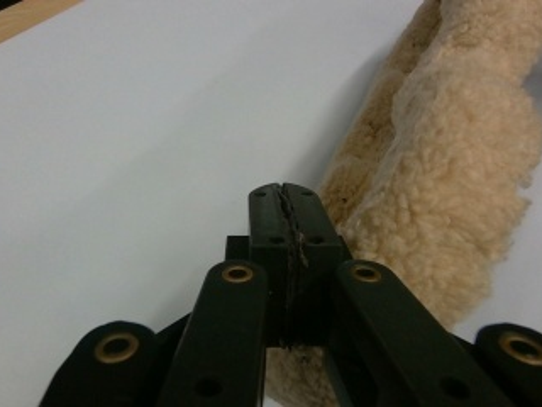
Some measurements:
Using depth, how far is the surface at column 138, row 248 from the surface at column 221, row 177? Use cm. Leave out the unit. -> 6.8
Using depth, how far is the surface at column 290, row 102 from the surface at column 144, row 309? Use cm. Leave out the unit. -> 17.9
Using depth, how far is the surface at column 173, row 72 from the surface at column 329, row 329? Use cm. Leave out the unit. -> 26.6
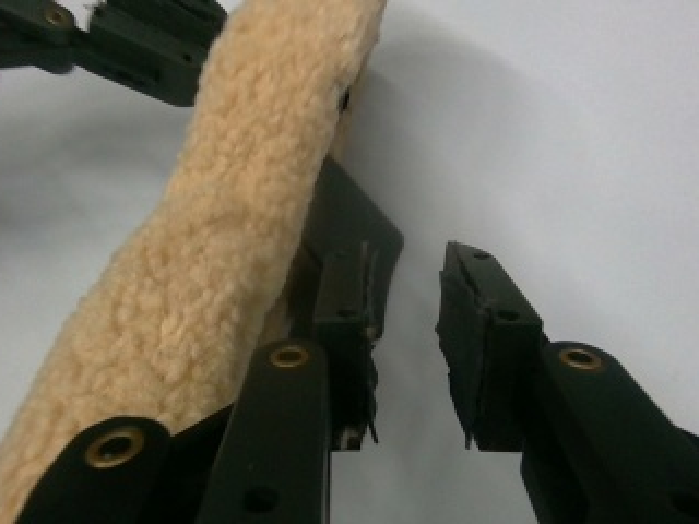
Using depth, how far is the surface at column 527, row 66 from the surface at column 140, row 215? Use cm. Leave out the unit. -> 22.5
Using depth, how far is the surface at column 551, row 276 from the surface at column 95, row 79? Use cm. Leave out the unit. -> 28.0
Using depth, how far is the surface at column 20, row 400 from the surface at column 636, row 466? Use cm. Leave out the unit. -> 22.4
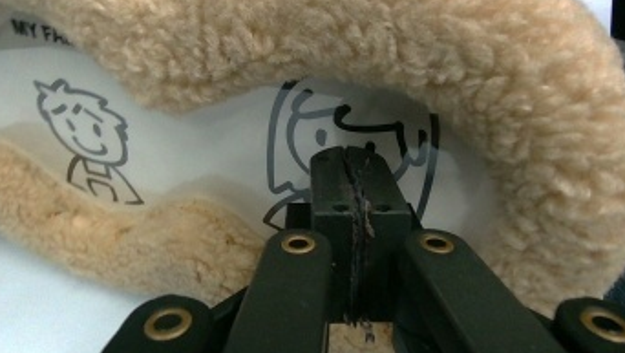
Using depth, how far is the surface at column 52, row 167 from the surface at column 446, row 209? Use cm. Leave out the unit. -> 13.8
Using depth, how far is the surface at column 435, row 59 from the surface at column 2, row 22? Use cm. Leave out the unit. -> 12.2
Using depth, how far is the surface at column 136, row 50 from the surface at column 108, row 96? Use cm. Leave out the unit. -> 3.9
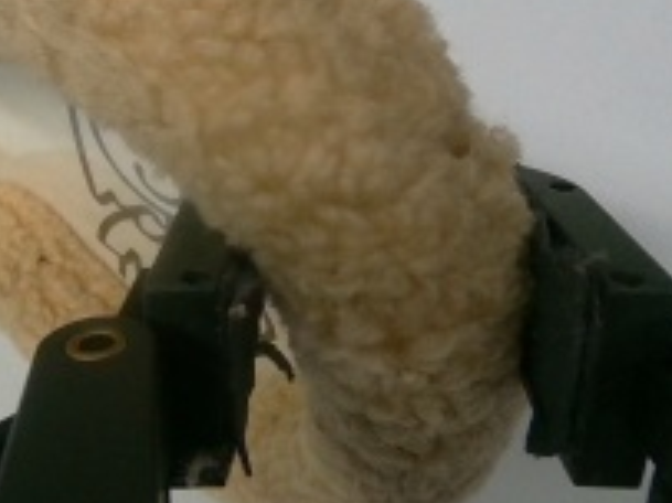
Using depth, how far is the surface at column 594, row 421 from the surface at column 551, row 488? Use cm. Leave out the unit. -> 9.1
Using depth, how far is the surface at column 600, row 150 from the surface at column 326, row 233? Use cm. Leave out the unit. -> 14.2
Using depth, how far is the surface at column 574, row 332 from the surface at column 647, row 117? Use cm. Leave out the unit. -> 13.9
